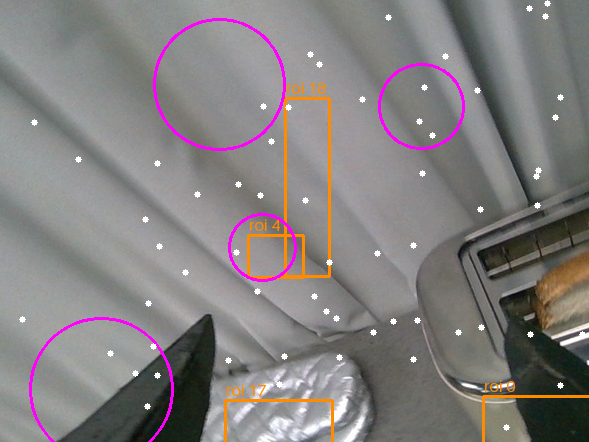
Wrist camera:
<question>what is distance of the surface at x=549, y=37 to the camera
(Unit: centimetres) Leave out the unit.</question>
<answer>42.0</answer>
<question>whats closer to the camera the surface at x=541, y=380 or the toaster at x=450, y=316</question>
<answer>surface at x=541, y=380</answer>
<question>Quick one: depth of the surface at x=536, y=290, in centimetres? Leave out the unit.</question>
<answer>29.6</answer>
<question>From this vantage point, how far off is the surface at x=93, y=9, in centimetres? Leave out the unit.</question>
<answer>38.6</answer>
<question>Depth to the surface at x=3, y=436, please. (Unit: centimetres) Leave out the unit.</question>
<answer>78.9</answer>
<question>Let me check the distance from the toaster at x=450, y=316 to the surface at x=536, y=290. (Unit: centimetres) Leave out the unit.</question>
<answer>6.2</answer>
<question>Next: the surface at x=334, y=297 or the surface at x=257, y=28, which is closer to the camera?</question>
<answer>surface at x=257, y=28</answer>
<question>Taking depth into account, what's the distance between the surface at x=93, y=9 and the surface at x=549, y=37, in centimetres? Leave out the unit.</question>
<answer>42.0</answer>
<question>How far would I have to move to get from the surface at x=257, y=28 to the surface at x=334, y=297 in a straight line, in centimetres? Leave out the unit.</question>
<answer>33.3</answer>
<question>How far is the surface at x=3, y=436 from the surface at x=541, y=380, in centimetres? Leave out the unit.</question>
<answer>96.1</answer>
